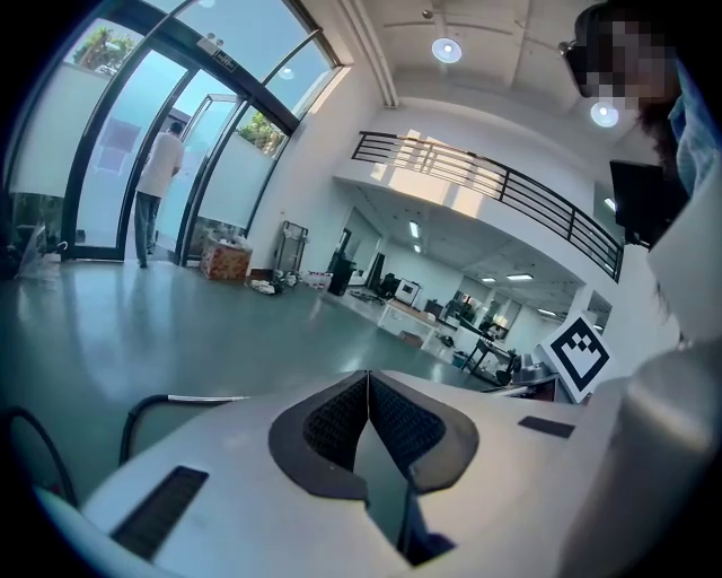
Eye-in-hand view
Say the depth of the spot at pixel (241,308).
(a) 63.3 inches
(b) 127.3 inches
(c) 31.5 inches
a
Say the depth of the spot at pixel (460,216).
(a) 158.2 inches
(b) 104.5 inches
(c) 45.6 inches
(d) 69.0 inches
b
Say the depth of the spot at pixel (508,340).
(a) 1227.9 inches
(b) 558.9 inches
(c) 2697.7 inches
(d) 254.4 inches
d
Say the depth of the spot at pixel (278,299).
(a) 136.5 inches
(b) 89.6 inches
b
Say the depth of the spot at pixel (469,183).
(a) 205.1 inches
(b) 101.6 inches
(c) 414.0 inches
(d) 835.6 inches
b
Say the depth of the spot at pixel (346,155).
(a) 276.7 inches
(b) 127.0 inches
b
